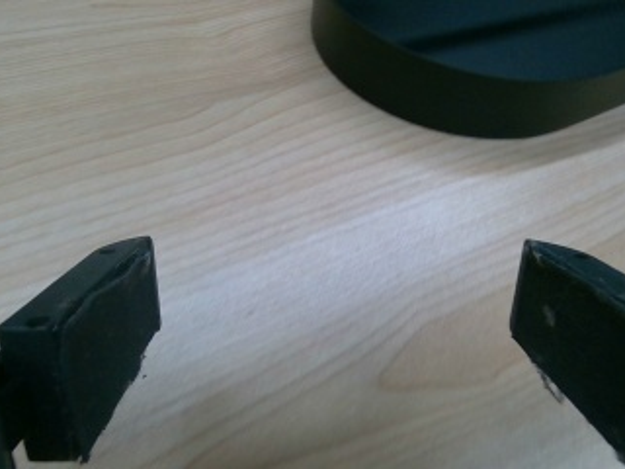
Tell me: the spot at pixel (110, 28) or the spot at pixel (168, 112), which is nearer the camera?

Should be the spot at pixel (168, 112).

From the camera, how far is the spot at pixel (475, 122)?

Depth: 7 inches.

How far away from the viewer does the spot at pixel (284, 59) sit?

8 inches or so.

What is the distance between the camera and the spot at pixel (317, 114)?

About 7 inches from the camera.

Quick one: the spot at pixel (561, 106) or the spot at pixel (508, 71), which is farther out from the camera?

That's the spot at pixel (508, 71).

